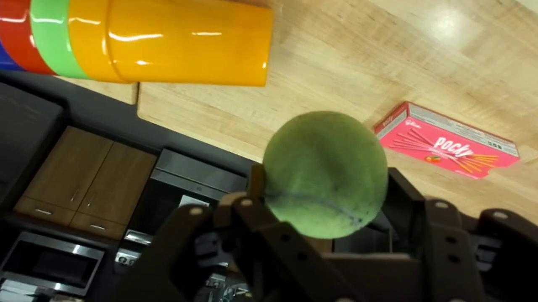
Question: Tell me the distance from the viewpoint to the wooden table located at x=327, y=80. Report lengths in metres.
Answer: I'd say 0.331 m.

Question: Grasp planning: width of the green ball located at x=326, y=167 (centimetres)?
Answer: 6.0 cm or so.

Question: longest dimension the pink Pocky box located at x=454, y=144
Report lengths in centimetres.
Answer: That's around 15.4 cm.

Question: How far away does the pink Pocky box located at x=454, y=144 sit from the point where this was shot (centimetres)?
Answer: It's roughly 34.1 cm from the lens.

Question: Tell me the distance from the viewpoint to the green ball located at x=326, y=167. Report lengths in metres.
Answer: Maybe 0.144 m.

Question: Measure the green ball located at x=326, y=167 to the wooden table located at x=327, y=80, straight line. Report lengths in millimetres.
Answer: 208 mm or so.

